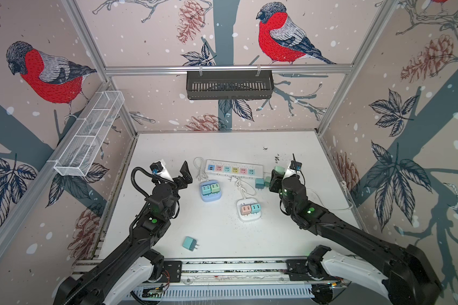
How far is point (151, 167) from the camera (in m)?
0.647
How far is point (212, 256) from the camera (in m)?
0.789
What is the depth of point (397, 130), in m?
0.702
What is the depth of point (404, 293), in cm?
40.4
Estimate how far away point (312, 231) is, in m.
0.586
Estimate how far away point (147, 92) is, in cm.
107.0
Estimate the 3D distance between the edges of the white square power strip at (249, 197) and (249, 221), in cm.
10.6
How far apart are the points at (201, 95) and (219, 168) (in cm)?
38.0
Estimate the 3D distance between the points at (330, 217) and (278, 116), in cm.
75.4
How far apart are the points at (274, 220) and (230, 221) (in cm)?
19.8
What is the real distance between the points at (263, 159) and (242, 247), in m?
0.482
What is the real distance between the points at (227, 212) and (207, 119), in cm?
58.0
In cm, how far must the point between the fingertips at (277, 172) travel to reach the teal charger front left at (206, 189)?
32.4
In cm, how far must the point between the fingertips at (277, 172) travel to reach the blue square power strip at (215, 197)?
31.3
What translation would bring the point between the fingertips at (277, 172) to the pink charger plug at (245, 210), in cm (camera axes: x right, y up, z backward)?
-13.3, -16.3, -0.5
